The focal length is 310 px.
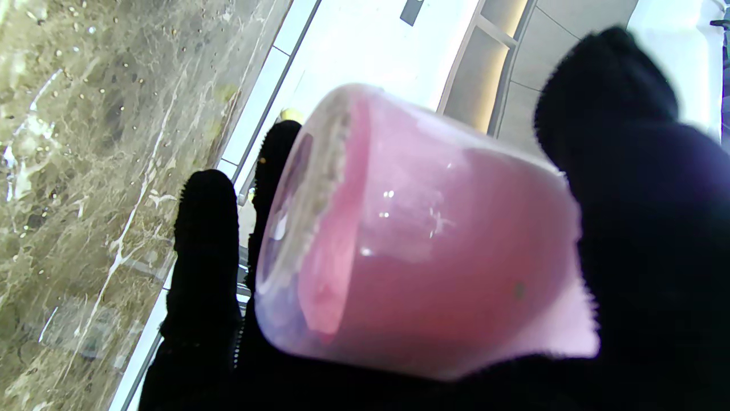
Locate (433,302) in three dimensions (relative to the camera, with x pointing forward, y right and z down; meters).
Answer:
(0.073, 0.018, 0.023)

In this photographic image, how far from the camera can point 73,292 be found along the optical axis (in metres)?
0.243

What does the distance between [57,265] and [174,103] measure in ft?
0.514

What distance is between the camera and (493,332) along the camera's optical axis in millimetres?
78

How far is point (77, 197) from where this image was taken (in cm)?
20.5

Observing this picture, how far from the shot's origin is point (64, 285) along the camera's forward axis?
0.749ft

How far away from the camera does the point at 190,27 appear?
0.257 metres

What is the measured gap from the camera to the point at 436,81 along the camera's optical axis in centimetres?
68.4

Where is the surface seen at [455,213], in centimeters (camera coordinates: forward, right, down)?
(7.4, 2.4, 0.2)

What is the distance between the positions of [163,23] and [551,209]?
0.269m

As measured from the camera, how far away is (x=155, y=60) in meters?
0.230

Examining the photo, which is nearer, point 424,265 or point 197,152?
point 424,265

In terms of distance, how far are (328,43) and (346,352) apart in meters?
0.654

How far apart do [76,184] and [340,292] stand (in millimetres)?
220

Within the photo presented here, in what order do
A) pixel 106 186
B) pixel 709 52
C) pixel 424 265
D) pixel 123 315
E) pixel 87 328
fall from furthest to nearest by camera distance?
pixel 709 52 → pixel 123 315 → pixel 87 328 → pixel 106 186 → pixel 424 265

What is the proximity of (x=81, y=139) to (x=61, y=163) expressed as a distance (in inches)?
0.74

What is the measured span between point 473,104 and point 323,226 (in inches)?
29.18

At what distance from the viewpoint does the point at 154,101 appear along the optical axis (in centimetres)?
24.9

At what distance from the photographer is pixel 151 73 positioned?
0.229 m

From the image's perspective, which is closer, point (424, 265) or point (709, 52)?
point (424, 265)

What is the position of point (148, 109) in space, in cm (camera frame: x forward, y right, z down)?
(24.5, -16.3, -7.5)

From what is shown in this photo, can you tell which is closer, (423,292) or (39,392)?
(423,292)

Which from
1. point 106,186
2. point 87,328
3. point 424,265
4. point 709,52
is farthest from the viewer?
point 709,52
